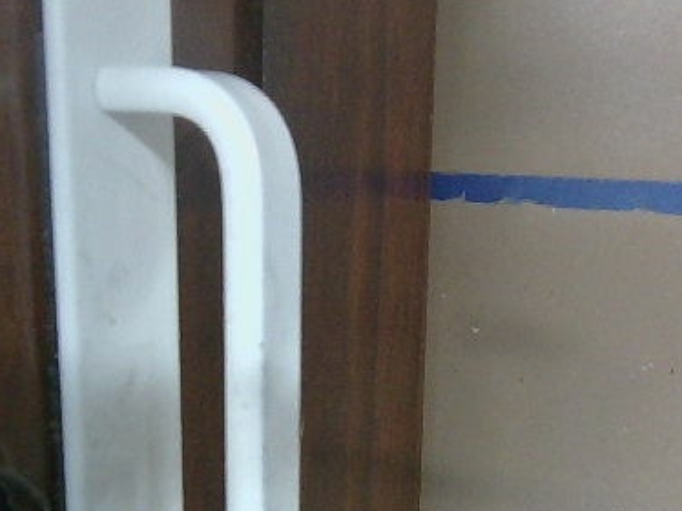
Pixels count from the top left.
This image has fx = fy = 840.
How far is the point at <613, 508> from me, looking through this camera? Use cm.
27.4
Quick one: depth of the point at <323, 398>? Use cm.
22.5
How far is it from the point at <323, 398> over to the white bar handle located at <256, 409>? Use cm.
9.3
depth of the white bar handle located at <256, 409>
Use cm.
13.3
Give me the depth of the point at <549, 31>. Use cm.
26.8
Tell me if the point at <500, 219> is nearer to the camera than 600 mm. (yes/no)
yes
